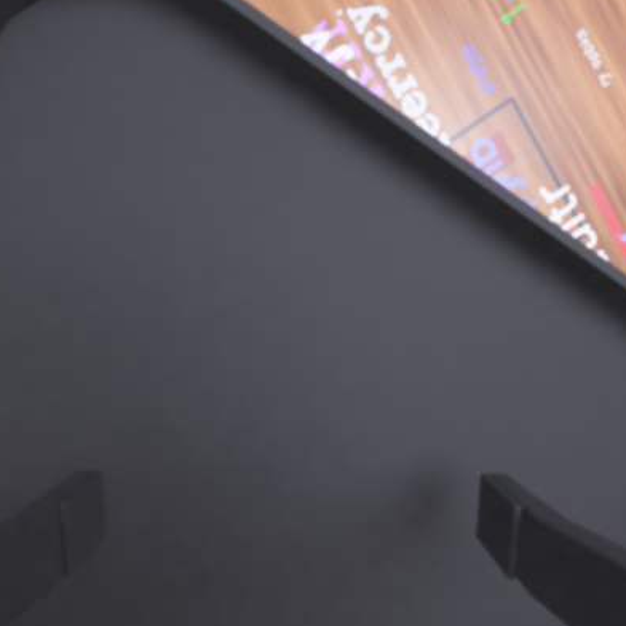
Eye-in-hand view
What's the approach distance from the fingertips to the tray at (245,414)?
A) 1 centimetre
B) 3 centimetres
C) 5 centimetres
B) 3 centimetres

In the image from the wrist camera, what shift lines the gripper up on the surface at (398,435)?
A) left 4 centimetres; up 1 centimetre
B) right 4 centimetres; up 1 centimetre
B) right 4 centimetres; up 1 centimetre

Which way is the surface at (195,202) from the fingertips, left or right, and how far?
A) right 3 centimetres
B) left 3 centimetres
B) left 3 centimetres

